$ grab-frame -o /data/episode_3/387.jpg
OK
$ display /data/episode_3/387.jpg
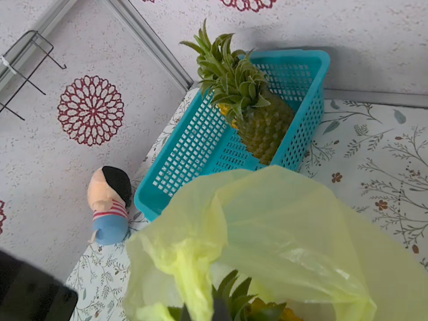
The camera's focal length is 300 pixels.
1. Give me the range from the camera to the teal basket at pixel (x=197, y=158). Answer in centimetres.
63.3 centimeters
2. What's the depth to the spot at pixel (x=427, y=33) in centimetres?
40.8 centimeters
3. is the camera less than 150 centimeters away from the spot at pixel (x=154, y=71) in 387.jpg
Yes
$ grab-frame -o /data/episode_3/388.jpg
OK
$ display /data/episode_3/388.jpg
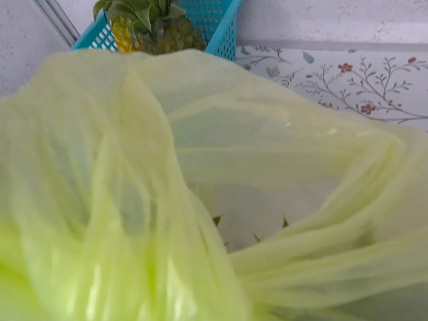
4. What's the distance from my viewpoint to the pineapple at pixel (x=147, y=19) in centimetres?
32.9 centimeters
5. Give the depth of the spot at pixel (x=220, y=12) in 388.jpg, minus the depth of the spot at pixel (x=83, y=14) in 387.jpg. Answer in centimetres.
-23.0 centimeters
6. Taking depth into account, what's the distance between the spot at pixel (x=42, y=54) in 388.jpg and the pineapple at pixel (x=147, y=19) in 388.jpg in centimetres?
50.8 centimeters
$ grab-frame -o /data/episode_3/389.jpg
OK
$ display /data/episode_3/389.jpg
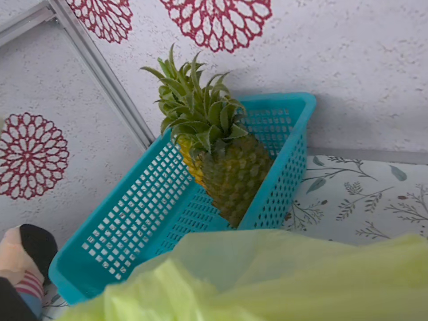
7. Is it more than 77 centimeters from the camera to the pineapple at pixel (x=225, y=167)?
No
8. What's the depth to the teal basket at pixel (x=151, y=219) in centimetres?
50.2 centimeters
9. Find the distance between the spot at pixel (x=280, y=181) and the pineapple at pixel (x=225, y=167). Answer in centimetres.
7.2 centimeters
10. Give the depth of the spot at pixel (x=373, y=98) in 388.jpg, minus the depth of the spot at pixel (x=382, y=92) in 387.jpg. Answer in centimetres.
-13.0 centimeters
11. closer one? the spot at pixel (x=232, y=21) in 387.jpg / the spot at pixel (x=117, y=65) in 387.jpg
The spot at pixel (x=232, y=21) in 387.jpg
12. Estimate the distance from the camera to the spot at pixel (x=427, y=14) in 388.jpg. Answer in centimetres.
40.7 centimeters
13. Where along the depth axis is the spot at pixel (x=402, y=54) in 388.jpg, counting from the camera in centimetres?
40.6 centimeters
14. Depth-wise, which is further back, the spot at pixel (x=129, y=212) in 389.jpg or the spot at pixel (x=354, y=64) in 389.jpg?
The spot at pixel (x=129, y=212) in 389.jpg
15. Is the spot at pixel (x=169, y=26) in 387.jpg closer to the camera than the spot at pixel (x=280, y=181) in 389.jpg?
No
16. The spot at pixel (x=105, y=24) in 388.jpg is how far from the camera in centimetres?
50.1 centimeters
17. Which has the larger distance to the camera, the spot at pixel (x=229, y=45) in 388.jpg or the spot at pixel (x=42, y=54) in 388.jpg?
The spot at pixel (x=42, y=54) in 388.jpg
